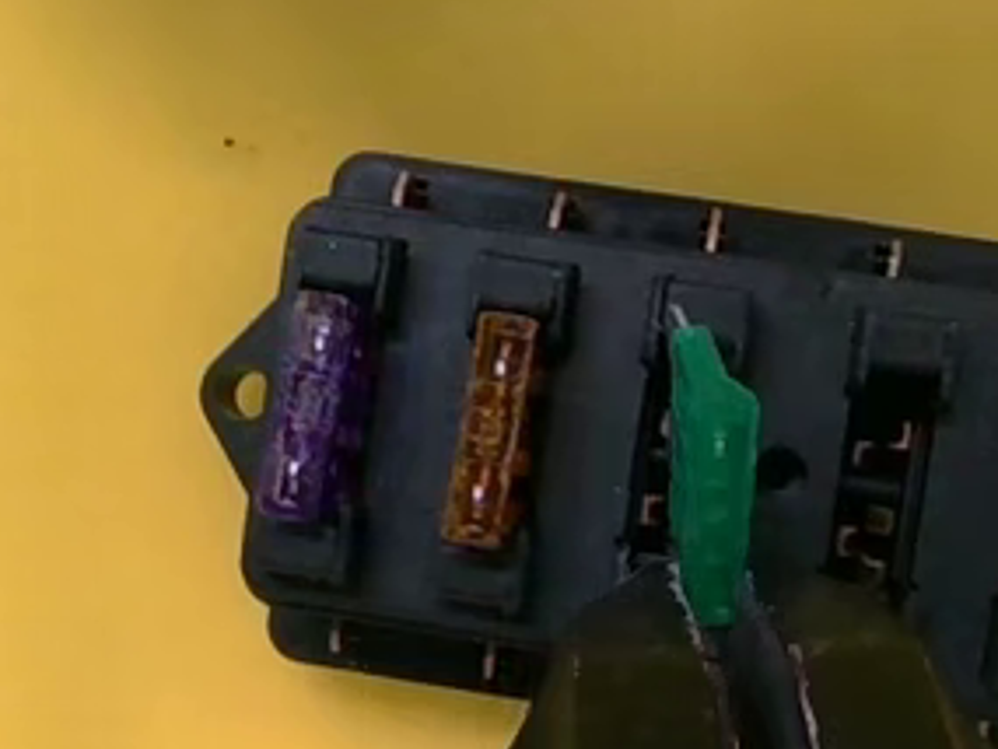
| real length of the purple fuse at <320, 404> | 1.9 cm. |
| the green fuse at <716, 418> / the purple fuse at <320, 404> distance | 3.4 cm. |
